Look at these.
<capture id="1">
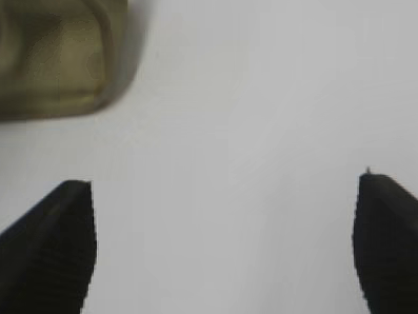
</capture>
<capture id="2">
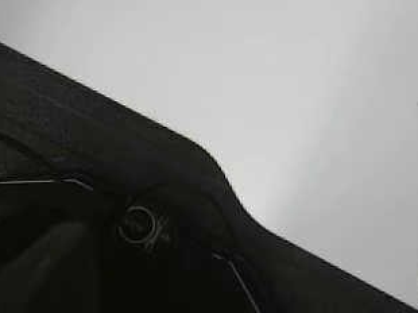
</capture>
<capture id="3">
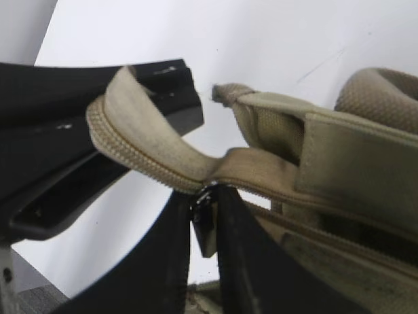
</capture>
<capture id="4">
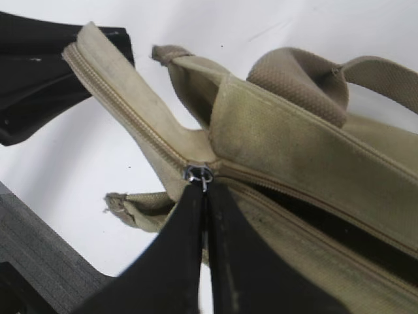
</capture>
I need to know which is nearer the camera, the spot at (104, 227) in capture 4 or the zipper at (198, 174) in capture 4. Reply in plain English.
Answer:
In the depth comparison of the spot at (104, 227) in capture 4 and the zipper at (198, 174) in capture 4, the closer one is the zipper at (198, 174) in capture 4.
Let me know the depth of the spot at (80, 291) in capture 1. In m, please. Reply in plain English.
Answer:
The distance from the camera to the spot at (80, 291) in capture 1 is 0.115 metres.
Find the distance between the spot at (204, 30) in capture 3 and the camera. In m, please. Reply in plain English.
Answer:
The spot at (204, 30) in capture 3 appears at a camera distance of 0.366 metres.
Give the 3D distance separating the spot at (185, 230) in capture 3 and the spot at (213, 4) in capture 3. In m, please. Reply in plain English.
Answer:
The 3D distance between the spot at (185, 230) in capture 3 and the spot at (213, 4) in capture 3 comes to 0.329 metres.
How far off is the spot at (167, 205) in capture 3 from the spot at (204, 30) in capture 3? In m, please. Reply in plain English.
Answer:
From the spot at (204, 30) in capture 3 to the spot at (167, 205) in capture 3 it is 0.305 metres.
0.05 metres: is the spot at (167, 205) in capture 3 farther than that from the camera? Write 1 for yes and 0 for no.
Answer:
1
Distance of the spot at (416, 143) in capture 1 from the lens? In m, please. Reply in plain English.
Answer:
The distance from the camera to the spot at (416, 143) in capture 1 is 0.381 metres.
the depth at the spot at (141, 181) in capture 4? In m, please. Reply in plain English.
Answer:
As far as I can tell, the spot at (141, 181) in capture 4 is 0.399 metres from the camera.
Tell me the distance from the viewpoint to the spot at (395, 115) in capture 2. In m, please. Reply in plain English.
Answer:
Looking through the camera, the spot at (395, 115) in capture 2 is about 0.339 metres away.
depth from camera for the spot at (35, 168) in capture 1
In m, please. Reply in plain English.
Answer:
From where the picture was taken, the spot at (35, 168) in capture 1 is about 0.435 metres away.
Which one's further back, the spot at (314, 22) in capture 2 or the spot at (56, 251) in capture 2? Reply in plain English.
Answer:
Comparing the spot at (56, 251) in capture 2 and the spot at (314, 22) in capture 2, the more distant object is the spot at (314, 22) in capture 2.
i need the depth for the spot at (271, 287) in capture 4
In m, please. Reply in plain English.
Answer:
The camera sees the spot at (271, 287) in capture 4 at a depth of 0.062 metres.
